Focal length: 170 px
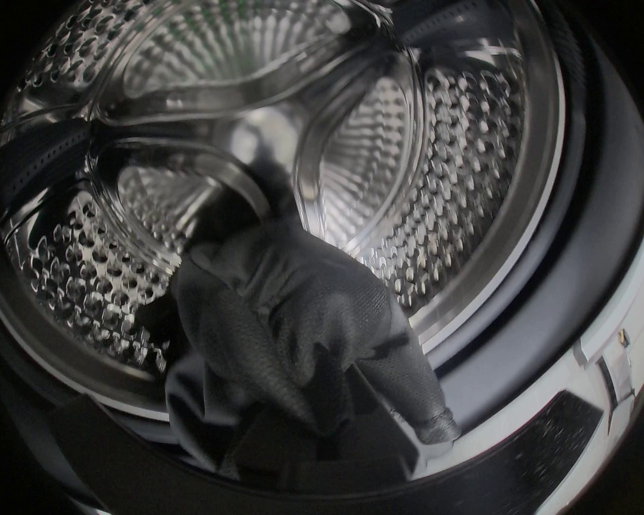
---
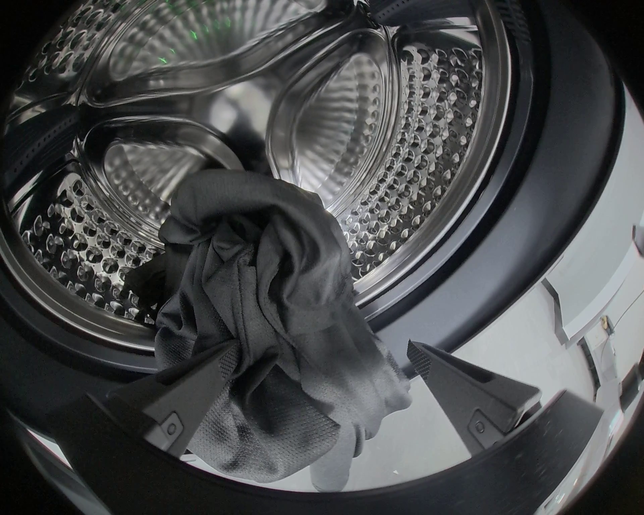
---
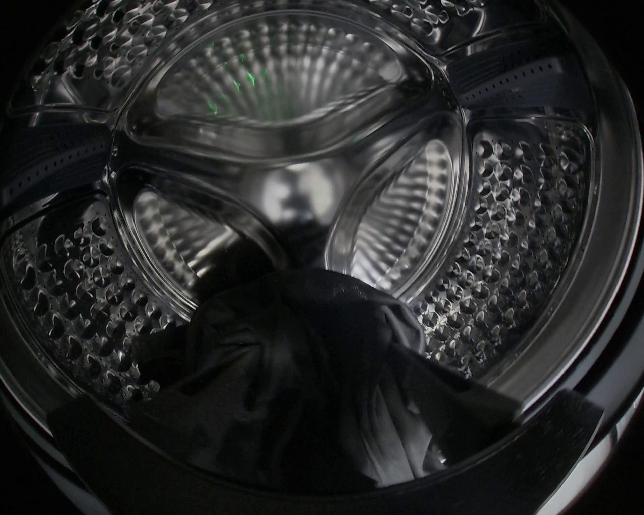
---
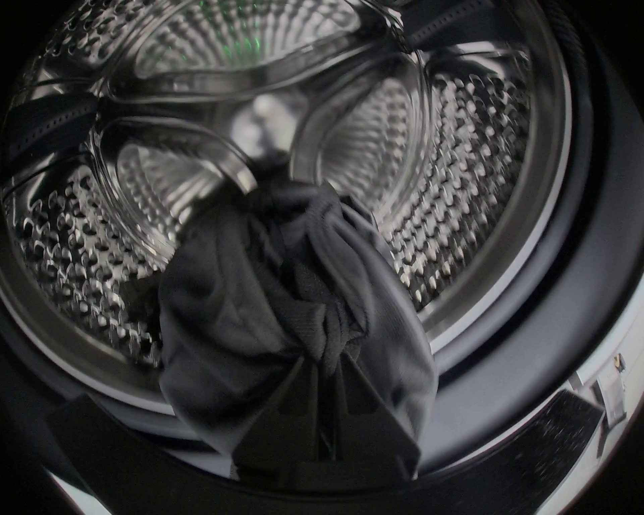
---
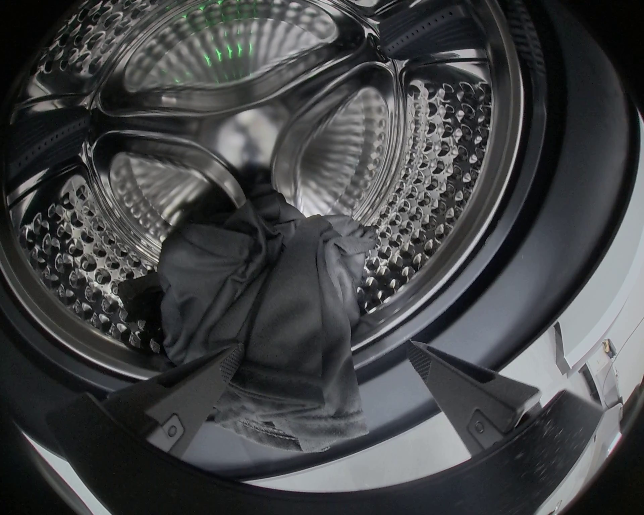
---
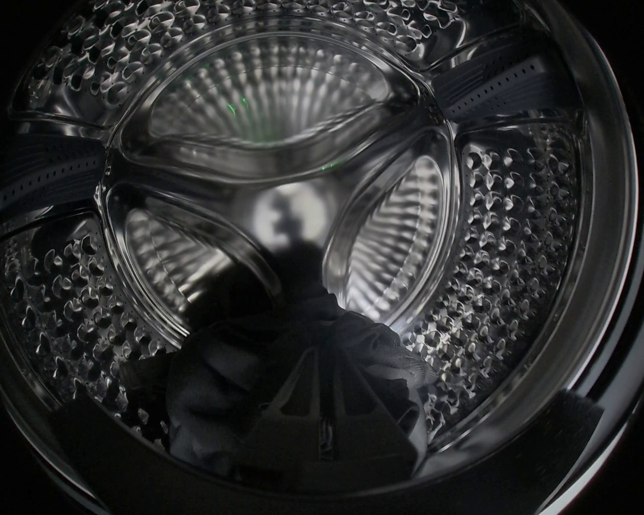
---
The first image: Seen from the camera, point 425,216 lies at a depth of 263 millimetres.
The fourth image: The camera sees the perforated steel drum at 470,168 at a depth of 173 millimetres.
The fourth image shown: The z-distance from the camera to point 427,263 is 236 millimetres.
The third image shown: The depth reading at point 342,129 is 142 millimetres.
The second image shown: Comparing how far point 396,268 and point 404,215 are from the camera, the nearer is point 396,268.
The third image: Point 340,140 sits 145 millimetres from the camera.
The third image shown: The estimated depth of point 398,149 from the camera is 165 millimetres.
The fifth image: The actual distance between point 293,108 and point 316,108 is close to 32 millimetres.
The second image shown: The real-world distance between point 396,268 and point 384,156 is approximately 255 millimetres.
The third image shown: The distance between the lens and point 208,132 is 126 millimetres.
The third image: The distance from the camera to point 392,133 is 155 millimetres.
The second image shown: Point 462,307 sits 103 millimetres from the camera.
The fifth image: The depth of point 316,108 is 185 millimetres.
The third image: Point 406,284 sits 294 millimetres from the camera.
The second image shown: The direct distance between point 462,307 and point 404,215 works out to 194 millimetres.
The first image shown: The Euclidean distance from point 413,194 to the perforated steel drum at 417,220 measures 51 millimetres.
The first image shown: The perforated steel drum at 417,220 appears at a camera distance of 279 millimetres.
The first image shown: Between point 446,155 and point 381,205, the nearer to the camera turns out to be point 446,155.
